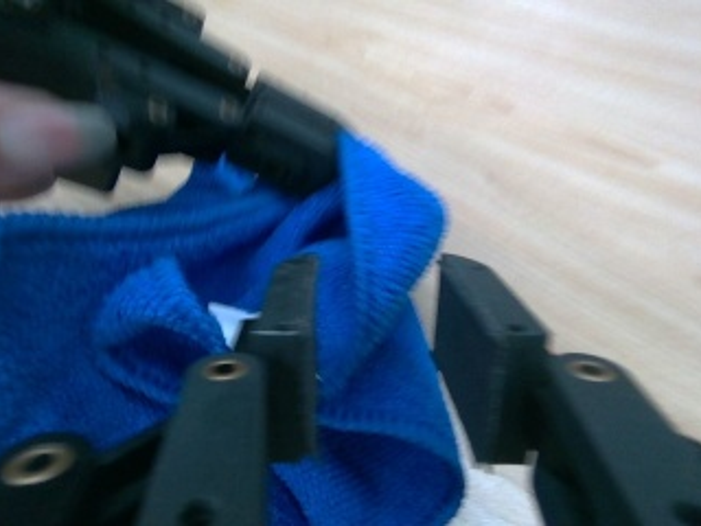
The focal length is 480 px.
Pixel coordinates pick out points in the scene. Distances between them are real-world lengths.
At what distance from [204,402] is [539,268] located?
0.515ft

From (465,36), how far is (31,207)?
26.5 centimetres

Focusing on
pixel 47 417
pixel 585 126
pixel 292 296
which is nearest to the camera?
pixel 292 296

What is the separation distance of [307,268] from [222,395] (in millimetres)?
41

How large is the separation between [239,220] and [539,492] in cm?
12.1

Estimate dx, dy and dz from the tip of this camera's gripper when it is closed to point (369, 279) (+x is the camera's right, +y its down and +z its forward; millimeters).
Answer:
(-1, -2, 3)

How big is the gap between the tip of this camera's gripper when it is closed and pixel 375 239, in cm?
1.6

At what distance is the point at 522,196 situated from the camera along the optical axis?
0.691 ft

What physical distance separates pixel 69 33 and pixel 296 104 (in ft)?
0.21

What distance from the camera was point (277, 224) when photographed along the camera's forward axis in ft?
0.53

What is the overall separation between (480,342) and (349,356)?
29 millimetres

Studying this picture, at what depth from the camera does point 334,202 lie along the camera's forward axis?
0.15 metres

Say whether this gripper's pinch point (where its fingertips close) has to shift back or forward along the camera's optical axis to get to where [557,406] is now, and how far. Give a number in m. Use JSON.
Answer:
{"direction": "back", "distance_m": 0.048}

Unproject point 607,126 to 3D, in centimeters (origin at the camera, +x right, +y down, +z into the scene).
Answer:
(12.7, -6.7, 23.7)

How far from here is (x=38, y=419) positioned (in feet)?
0.38

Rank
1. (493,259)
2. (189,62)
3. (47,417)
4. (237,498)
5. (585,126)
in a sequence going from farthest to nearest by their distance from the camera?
(585,126), (493,259), (189,62), (47,417), (237,498)

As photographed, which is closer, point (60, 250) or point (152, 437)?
point (152, 437)

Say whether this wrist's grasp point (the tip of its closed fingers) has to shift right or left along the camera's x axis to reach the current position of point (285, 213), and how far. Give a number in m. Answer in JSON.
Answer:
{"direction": "left", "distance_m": 0.028}

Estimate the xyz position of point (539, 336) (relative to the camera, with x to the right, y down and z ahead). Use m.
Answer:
(0.029, 0.011, 0.073)

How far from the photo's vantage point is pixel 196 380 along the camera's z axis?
0.211 feet

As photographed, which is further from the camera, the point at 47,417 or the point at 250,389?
the point at 47,417

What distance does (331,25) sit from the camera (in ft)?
1.05

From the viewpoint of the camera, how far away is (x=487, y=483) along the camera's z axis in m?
0.14

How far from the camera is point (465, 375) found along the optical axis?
86mm

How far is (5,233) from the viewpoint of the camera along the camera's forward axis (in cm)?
11.2

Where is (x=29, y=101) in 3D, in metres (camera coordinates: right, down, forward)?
(-0.081, -0.041, 0.117)

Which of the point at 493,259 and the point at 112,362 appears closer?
the point at 112,362
